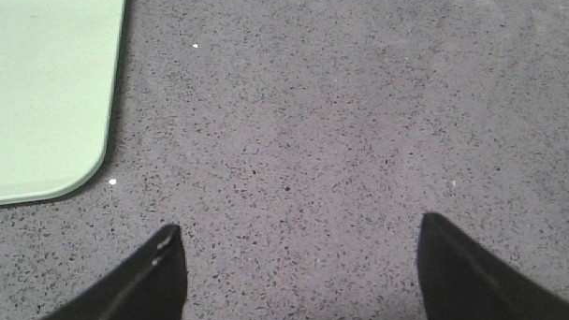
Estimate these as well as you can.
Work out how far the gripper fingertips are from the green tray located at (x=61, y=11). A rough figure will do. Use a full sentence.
The Euclidean distance from the gripper fingertips to the green tray is 41 centimetres.

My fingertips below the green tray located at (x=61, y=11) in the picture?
Yes.

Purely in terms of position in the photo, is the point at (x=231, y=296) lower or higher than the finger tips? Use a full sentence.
In the photo, the point at (x=231, y=296) appears lower than the finger tips.

